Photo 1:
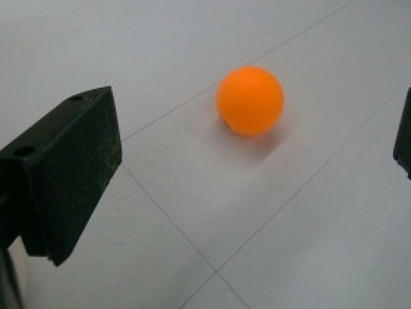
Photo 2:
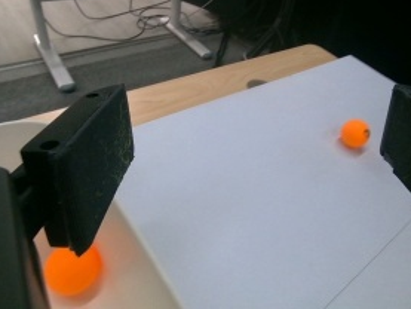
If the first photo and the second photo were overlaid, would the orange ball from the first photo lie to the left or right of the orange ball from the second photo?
left
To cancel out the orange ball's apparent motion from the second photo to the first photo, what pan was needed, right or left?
left
